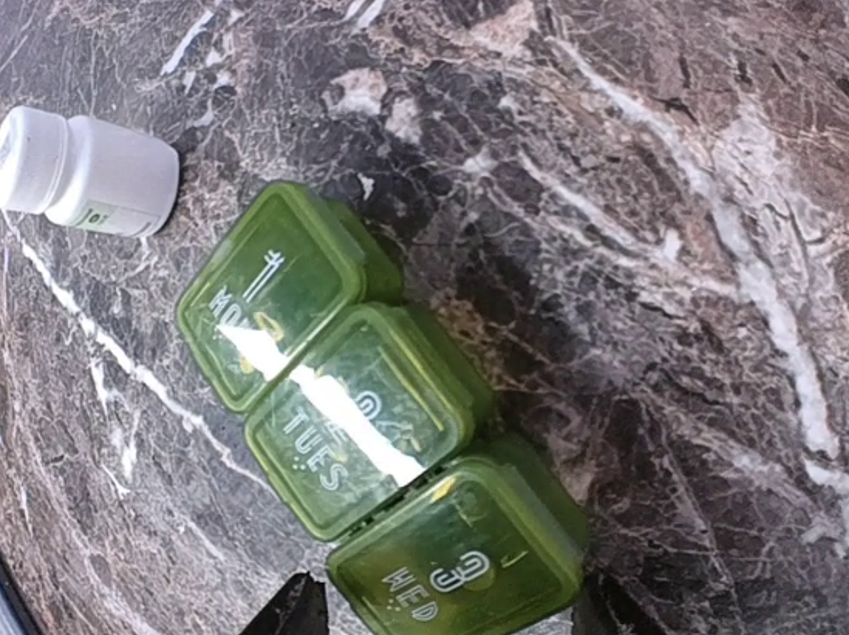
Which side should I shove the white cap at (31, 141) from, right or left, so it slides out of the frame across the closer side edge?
Right
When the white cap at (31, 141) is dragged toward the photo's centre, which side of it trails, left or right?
Left
